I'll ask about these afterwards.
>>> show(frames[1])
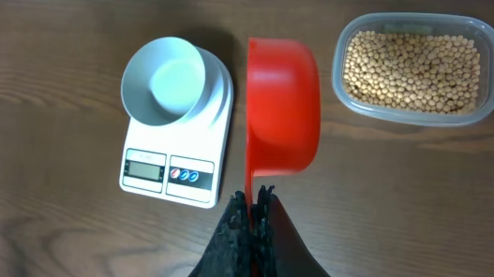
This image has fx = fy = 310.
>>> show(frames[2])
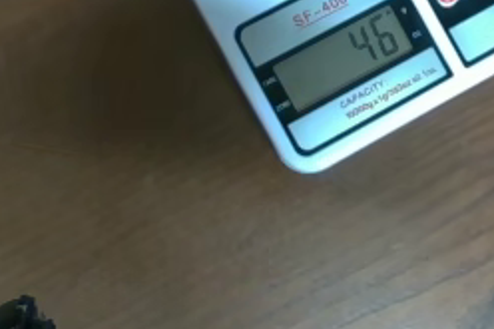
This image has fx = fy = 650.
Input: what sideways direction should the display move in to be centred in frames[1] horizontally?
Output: right
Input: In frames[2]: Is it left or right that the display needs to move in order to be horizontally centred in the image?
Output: left
